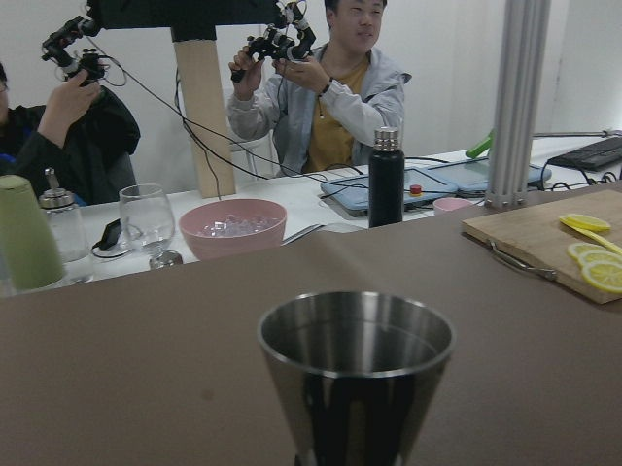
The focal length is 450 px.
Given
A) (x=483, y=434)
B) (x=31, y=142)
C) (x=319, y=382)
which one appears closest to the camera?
(x=319, y=382)

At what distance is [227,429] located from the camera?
36.6 centimetres

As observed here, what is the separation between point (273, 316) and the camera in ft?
0.71

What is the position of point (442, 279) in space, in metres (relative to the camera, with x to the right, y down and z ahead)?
(0.165, 0.055, 0.571)

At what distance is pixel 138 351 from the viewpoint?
46.3 centimetres

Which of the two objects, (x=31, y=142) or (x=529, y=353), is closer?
(x=529, y=353)

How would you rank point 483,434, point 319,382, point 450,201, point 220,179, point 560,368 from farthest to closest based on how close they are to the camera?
point 220,179 > point 450,201 > point 560,368 > point 483,434 > point 319,382

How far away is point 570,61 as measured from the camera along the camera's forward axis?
2.33 meters

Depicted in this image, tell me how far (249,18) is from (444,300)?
0.90 m

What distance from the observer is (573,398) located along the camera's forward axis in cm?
38.0

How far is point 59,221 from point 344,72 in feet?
3.48

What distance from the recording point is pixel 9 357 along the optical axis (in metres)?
0.46

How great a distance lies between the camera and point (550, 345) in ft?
1.46

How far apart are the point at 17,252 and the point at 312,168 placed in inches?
44.91

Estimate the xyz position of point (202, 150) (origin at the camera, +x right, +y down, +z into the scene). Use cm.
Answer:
(-28.2, -22.0, 117.1)

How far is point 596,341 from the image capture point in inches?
17.60

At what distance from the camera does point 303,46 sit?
117.5 cm

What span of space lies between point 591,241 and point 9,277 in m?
0.82

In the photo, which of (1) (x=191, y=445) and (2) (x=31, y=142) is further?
(2) (x=31, y=142)

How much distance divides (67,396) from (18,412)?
3.9 cm

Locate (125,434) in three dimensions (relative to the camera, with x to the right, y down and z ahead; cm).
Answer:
(-15.0, 16.1, 36.5)

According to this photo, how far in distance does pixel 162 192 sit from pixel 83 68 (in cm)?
62.3

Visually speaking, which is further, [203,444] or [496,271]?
[496,271]
